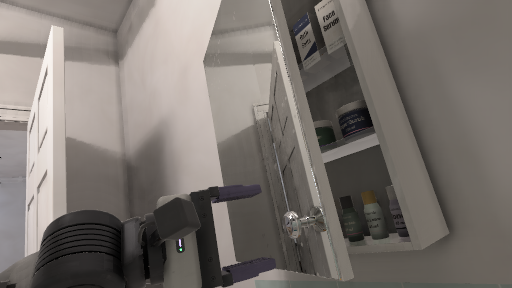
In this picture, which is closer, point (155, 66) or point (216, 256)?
point (216, 256)

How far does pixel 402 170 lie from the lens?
44.7 centimetres

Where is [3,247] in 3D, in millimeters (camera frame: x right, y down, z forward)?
(-3882, 1591, 4365)

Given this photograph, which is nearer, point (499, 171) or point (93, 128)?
point (499, 171)

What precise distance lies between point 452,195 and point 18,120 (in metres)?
1.90

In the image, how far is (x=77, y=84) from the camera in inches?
69.48

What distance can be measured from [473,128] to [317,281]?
1.541ft

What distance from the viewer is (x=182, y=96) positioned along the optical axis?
4.102ft

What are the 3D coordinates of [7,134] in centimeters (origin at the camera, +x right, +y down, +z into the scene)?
(-281.2, -10.7, 321.2)

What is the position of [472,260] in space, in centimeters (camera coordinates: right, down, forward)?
(35.3, 19.0, 46.3)

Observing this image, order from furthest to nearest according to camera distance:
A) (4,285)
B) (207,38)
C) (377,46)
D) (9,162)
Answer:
(9,162) > (207,38) > (377,46) > (4,285)

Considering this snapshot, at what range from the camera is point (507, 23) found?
44.0 cm

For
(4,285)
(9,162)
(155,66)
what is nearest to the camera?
(4,285)

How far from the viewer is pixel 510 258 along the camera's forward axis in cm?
42.9

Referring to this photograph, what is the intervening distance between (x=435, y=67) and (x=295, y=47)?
291mm

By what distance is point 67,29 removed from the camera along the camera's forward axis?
1.84m

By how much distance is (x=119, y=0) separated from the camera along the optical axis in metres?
1.79

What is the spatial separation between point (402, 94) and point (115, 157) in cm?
168.8

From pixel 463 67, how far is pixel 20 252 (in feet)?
19.62

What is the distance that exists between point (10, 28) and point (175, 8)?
107.4 cm

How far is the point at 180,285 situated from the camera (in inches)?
10.41

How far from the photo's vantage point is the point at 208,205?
0.30 meters

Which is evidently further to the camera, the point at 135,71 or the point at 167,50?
the point at 135,71
